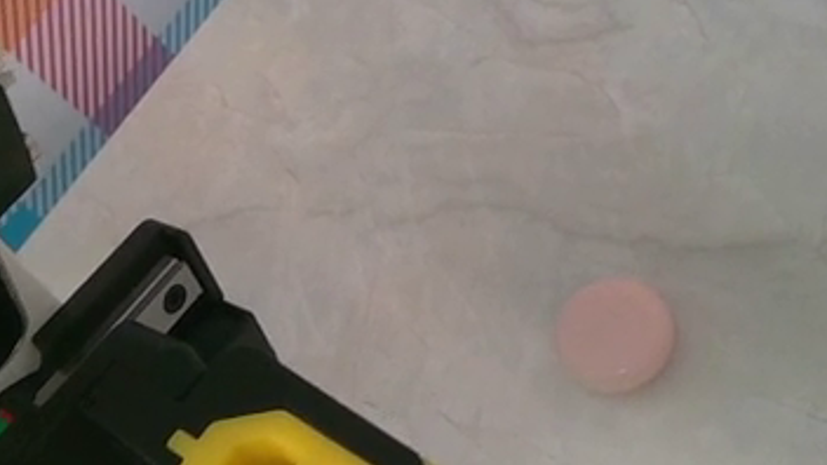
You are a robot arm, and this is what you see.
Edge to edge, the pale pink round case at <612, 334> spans 5.1 centimeters.
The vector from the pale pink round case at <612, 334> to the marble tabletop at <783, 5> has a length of 18.4 centimeters.
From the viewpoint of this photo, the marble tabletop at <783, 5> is 43.4 centimeters away.
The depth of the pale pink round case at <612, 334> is 39.7 centimeters.
